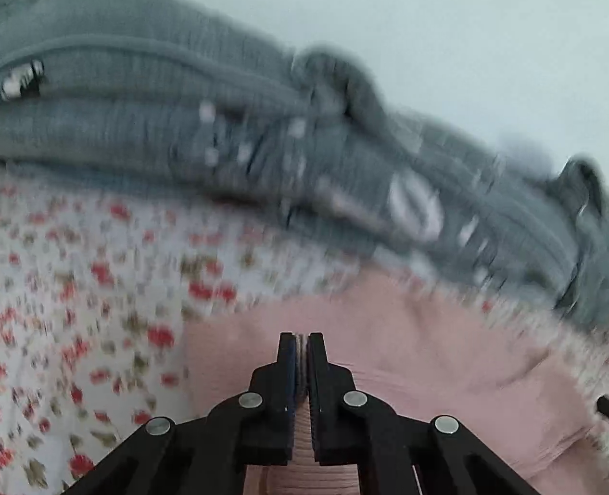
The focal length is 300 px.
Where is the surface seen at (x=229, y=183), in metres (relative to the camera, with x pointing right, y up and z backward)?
(-0.083, 0.072, -0.319)

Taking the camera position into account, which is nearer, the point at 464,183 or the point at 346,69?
the point at 346,69

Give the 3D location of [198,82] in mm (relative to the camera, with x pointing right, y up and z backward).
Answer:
(-111, 176, -265)

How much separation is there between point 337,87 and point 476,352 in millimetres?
354

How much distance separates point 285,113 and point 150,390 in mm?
302

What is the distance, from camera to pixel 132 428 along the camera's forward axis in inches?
4.53

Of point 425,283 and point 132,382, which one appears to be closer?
point 132,382

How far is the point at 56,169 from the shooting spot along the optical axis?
0.278 m

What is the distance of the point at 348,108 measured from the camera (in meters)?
0.353

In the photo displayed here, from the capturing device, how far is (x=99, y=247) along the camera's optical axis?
0.228 meters

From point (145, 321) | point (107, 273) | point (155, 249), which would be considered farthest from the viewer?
point (155, 249)

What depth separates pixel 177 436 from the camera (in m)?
0.059

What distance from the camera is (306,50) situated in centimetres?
34.9

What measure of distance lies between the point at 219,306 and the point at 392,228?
0.220 meters

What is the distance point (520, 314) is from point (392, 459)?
0.470 m

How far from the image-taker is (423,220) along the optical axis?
13.57 inches

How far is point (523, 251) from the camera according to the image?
0.380 m

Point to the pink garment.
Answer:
[424, 355]
